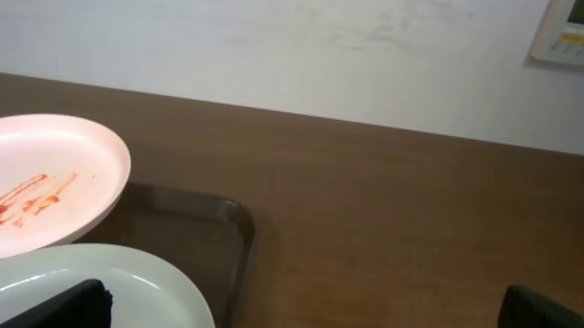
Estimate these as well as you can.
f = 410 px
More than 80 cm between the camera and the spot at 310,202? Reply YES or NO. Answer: NO.
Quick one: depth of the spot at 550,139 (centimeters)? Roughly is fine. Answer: 64 cm.
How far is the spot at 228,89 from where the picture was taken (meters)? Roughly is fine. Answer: 0.61 m.
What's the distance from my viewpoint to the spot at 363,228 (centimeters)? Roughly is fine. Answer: 41 cm.
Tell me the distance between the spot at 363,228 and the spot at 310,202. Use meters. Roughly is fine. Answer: 0.06 m.
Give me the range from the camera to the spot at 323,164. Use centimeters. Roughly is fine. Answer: 51 cm.
